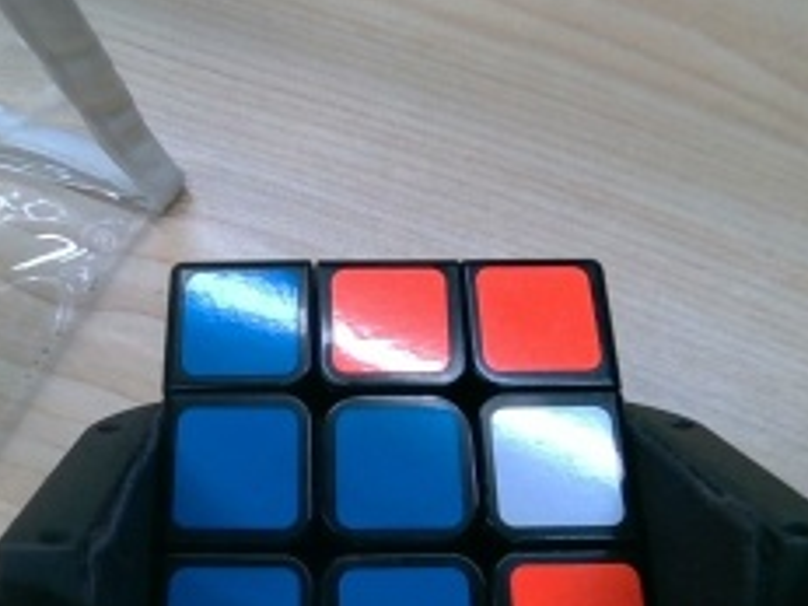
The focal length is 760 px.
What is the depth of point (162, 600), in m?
0.084
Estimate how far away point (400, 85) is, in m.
0.184
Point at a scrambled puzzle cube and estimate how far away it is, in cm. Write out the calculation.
Location: (393, 495)
Edges: (164, 496), (636, 492)
Size in pixels = sqrt((636 - 164)^2 + (496 - 492)^2) = 472 px
Physical size: about 5.4 cm
Distance from the camera = focal length * physical size / size in pixels = 760 * 5.4 / 472 = 8.7 cm
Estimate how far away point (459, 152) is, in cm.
17.7
